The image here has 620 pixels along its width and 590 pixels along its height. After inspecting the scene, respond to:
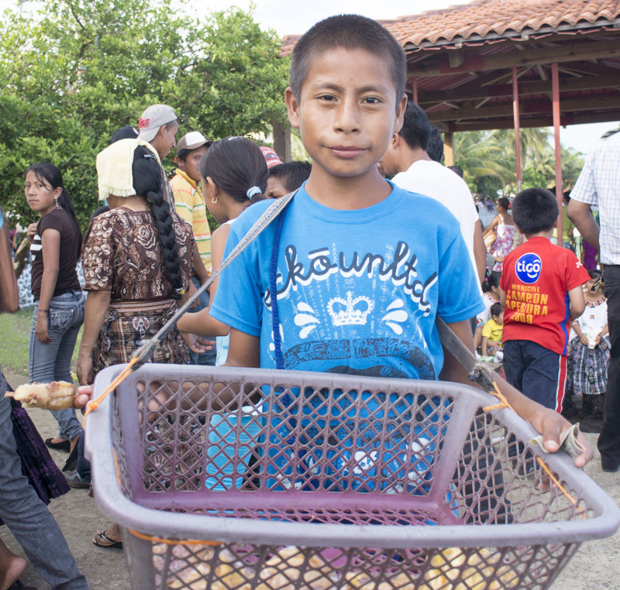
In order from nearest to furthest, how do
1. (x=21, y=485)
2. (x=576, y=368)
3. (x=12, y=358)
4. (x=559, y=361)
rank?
(x=21, y=485) < (x=559, y=361) < (x=576, y=368) < (x=12, y=358)

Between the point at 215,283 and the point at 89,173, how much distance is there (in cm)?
523

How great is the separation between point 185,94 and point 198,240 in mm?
4396

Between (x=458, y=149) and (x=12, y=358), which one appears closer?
(x=12, y=358)

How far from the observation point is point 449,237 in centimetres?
145

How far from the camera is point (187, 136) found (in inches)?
179

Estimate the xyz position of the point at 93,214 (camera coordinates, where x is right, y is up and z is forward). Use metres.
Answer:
(-1.18, 0.44, 3.49)

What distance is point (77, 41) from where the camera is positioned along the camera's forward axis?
8.29 m

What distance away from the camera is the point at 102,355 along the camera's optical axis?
3053 millimetres

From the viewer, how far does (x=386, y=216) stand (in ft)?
4.67

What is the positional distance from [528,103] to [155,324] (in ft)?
38.9

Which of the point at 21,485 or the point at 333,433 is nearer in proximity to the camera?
the point at 333,433

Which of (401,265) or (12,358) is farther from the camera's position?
(12,358)

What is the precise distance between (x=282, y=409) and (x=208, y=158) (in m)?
1.84

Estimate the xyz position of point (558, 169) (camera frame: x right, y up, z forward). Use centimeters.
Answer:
(310, 157, 798)

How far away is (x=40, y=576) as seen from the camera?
285 cm

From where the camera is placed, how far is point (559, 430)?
1.11 meters

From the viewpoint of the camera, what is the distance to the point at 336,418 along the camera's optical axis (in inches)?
54.8

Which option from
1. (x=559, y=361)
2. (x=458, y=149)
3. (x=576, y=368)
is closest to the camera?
(x=559, y=361)

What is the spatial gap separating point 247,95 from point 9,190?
10.4 ft

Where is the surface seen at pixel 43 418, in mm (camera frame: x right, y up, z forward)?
(-2101, -976, 5043)

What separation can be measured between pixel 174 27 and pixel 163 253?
20.6 feet

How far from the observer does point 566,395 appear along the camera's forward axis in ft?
17.6
